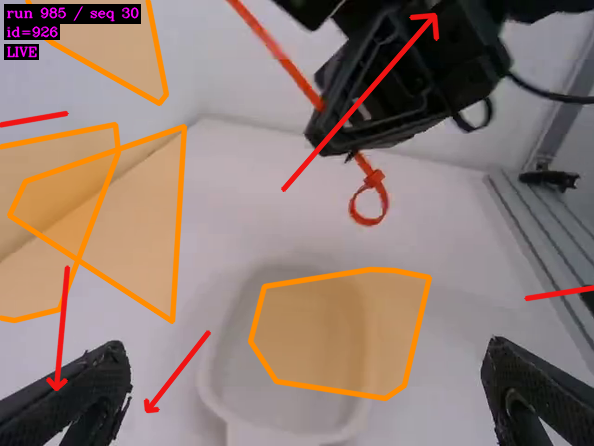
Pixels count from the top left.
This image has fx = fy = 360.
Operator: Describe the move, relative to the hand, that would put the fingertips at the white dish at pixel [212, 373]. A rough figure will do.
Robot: I can touch the white dish at pixel [212, 373] with my fingertips by moving 77 mm left, 167 mm down and 144 mm forward.
